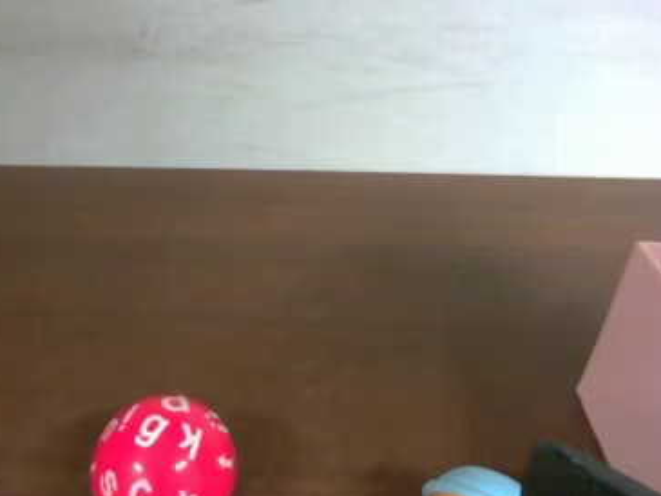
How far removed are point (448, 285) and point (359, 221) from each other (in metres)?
0.11

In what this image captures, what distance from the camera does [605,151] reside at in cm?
63.6

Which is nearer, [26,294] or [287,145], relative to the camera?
[26,294]

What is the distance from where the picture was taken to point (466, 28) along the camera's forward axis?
0.57m

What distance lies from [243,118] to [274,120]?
31mm

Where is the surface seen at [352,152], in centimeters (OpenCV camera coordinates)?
(2.0, -9.8, 62.4)

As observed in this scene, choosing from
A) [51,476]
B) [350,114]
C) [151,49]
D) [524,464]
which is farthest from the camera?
[350,114]

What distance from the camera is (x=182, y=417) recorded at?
0.787 ft

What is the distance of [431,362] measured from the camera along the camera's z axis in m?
0.38

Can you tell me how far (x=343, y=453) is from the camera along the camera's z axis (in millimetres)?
307

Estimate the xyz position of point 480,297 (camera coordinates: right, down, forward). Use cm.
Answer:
(10.6, 3.6, 44.2)

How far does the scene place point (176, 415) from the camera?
9.43 inches

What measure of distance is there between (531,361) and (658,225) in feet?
0.83

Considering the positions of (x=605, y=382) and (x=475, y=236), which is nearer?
(x=605, y=382)

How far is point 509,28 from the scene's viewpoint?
0.57m

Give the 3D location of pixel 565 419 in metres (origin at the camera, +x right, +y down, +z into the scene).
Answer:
(0.129, 0.096, 0.343)

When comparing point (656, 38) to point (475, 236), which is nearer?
point (475, 236)

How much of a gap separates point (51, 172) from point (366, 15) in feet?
1.17

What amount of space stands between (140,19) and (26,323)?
12.62 inches

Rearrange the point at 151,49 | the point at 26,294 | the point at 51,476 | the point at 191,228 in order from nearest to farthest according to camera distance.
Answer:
the point at 51,476
the point at 26,294
the point at 191,228
the point at 151,49

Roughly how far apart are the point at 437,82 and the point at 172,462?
47.1cm

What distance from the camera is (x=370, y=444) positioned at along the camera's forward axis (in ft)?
1.03

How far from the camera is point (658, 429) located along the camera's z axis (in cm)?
25.7
